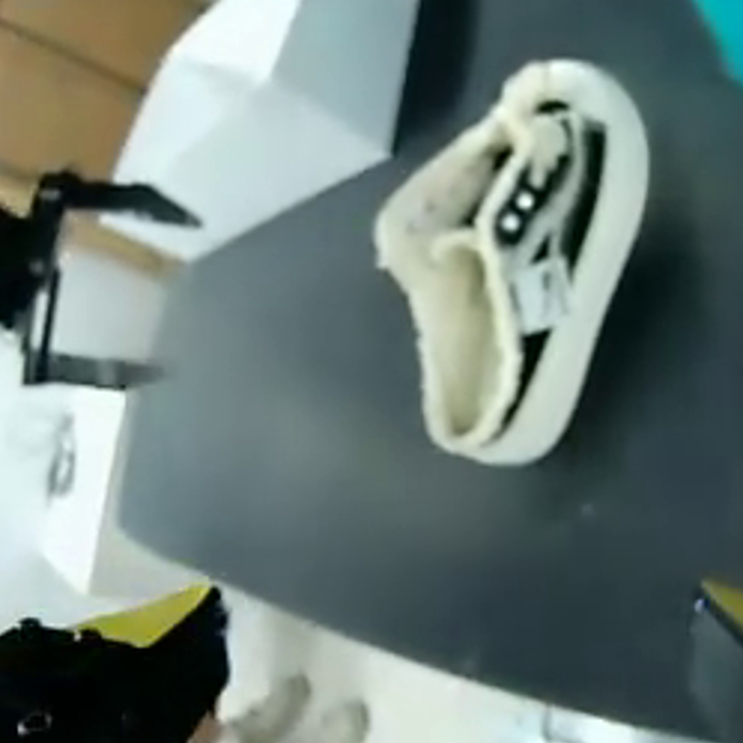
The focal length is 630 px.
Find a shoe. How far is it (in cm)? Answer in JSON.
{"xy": [505, 252], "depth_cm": 31.0}
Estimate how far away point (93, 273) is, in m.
1.435
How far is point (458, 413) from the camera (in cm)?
36.0
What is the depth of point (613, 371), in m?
0.350
